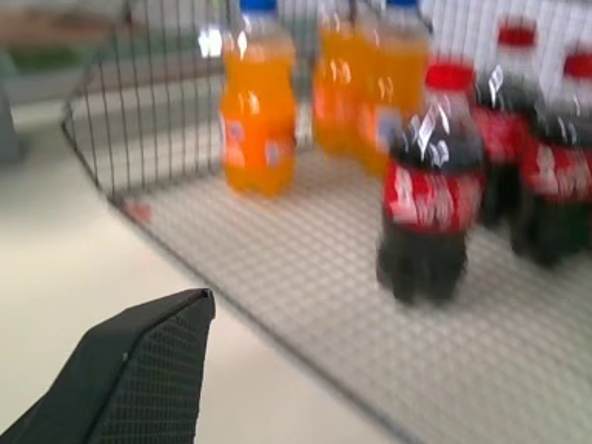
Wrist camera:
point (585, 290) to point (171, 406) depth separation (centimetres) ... 30.8
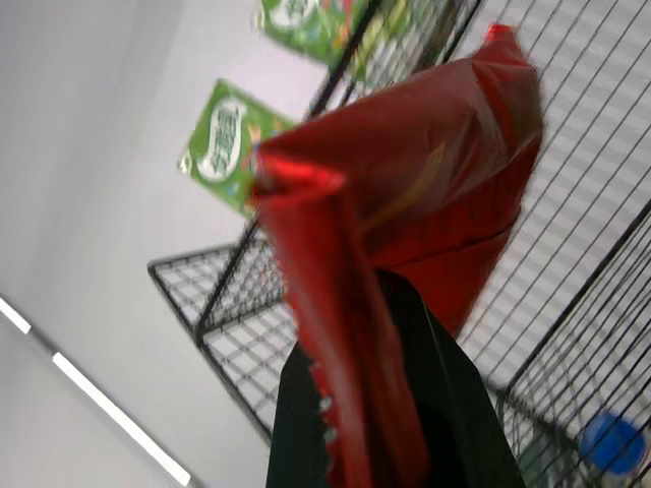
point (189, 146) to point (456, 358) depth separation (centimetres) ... 28.3
